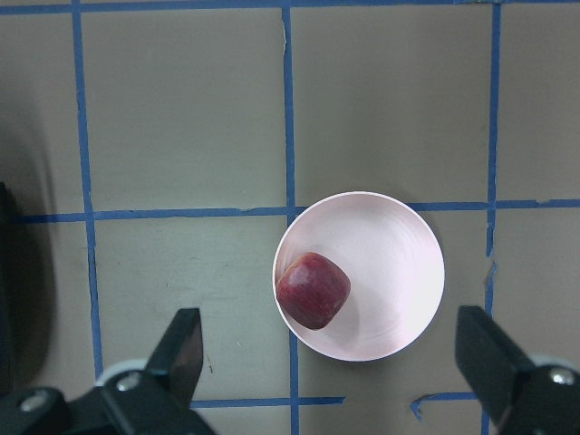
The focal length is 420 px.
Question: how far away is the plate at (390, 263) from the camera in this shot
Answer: 50.6 centimetres

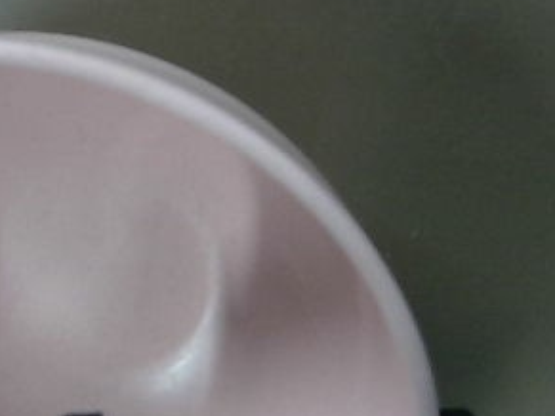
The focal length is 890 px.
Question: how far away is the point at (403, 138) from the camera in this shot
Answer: 16.4 centimetres

